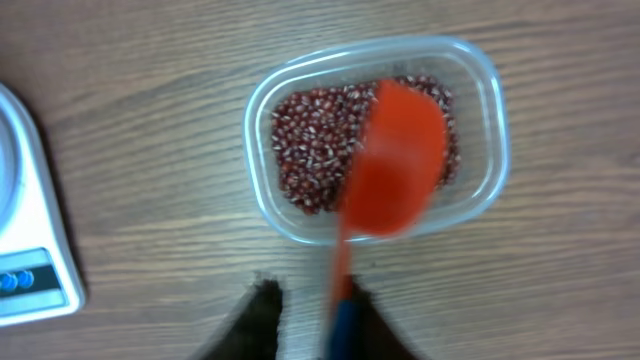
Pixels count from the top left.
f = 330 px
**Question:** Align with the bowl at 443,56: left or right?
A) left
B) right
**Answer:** B

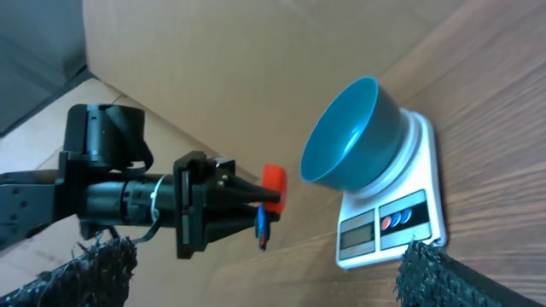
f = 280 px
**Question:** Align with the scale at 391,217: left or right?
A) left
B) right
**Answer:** B

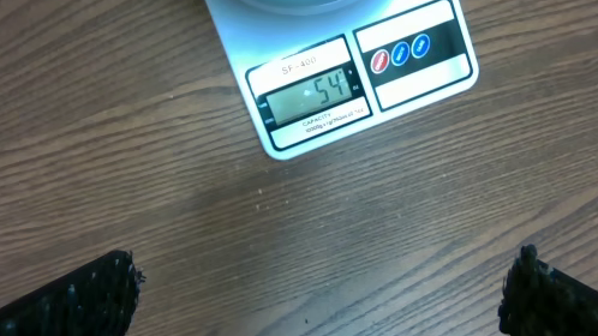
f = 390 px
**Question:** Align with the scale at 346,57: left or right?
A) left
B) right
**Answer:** B

